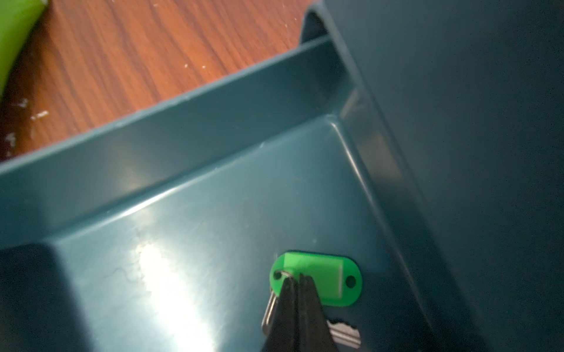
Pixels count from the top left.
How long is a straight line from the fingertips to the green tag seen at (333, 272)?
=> 1.0 inches
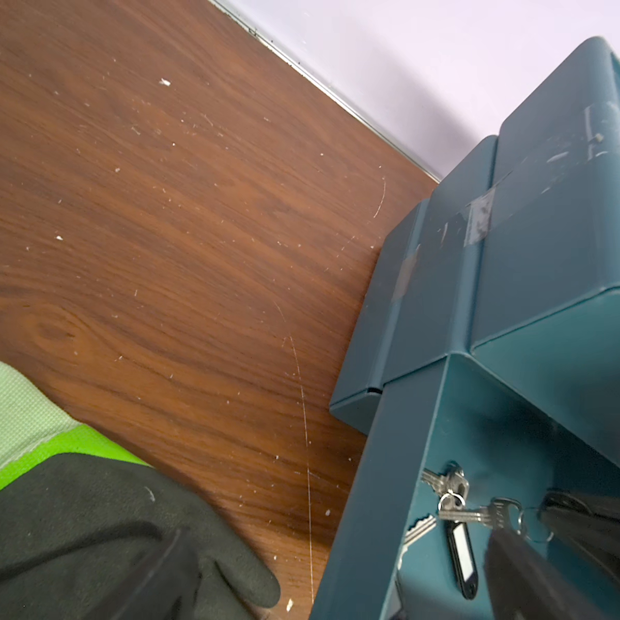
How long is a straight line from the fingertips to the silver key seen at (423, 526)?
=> 6.0 inches
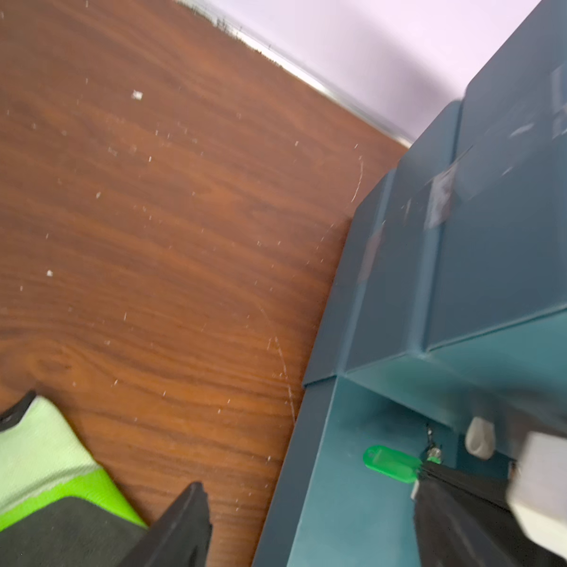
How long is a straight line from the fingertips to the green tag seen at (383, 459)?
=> 7.0 inches
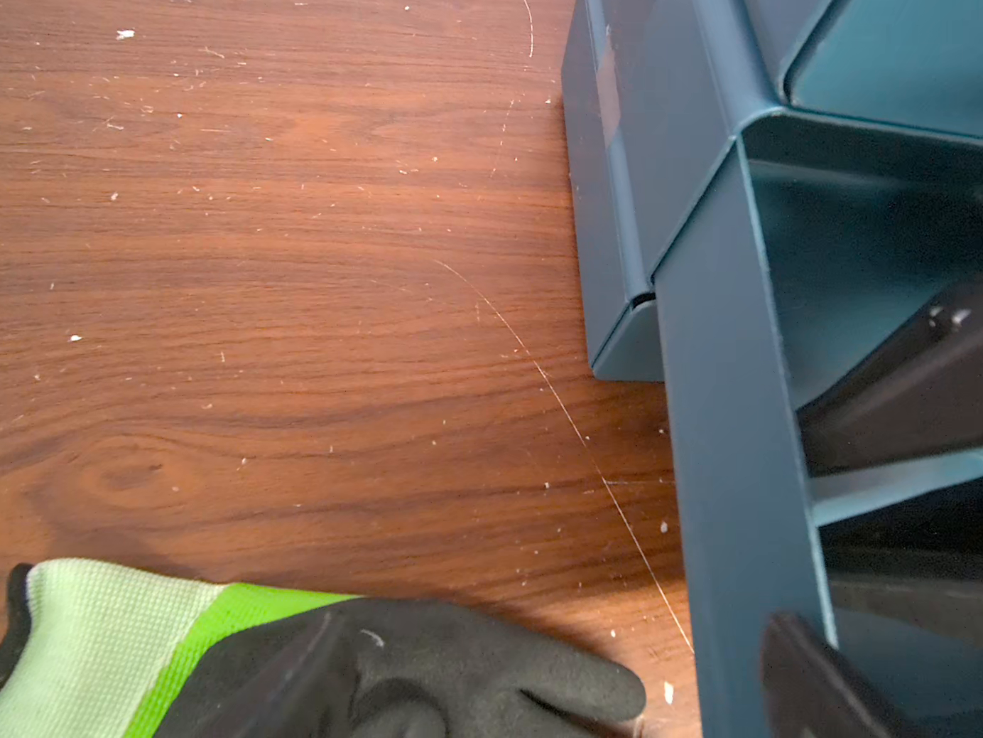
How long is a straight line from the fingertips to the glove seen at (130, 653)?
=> 6.3 inches
